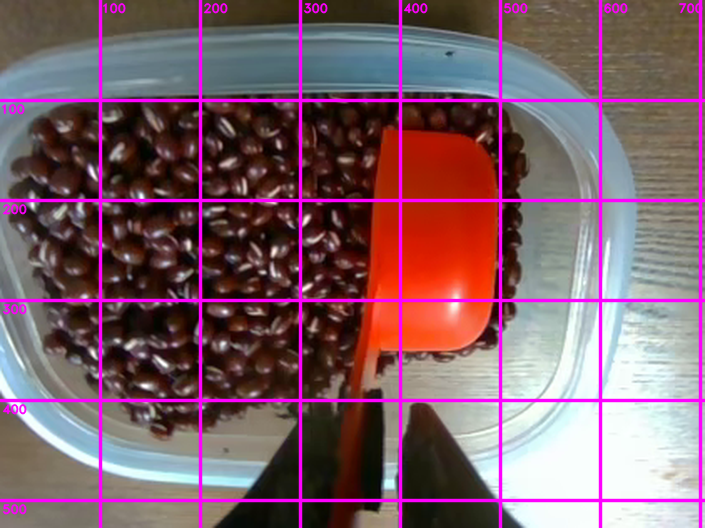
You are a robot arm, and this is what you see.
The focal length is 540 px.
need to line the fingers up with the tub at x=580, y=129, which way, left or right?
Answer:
right
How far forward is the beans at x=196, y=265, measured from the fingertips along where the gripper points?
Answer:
0.054 meters
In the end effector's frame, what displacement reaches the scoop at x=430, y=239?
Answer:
right by 0.012 meters, up by 0.018 meters, forward by 0.040 meters
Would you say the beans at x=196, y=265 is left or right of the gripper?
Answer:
left
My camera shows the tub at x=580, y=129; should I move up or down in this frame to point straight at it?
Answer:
up
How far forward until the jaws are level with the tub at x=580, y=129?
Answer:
0.037 meters
